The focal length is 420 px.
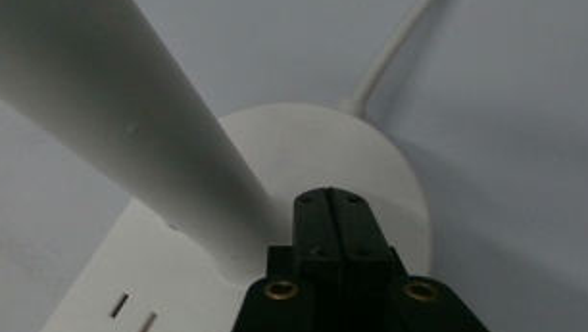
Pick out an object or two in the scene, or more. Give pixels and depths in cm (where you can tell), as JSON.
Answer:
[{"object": "slanted stem", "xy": [68, 106], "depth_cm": 5.4}, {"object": "white cord", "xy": [394, 43]}]

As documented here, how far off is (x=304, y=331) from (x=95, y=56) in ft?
0.148

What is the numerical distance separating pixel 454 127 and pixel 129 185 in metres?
0.124

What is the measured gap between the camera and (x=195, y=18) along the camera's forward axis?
22.8cm

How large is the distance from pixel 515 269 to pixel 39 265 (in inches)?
7.28

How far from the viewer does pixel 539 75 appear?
0.520 ft

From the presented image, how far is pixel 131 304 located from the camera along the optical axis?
4.81 inches

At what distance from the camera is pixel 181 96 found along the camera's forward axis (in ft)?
0.217

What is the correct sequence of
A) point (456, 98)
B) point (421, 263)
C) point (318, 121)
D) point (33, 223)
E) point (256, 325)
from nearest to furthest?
point (256, 325)
point (421, 263)
point (318, 121)
point (456, 98)
point (33, 223)

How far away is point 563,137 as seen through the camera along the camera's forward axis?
0.475 ft

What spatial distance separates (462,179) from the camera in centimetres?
14.7

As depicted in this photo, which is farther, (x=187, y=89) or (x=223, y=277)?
(x=223, y=277)

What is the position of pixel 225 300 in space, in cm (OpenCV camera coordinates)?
(-1.9, 3.8, 11.5)

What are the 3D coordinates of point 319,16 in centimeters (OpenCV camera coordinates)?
(1.2, -7.1, 20.4)

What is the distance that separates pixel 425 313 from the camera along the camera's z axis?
62mm

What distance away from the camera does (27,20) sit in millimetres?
44

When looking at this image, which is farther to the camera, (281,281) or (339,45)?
(339,45)

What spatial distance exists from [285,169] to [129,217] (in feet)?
0.181
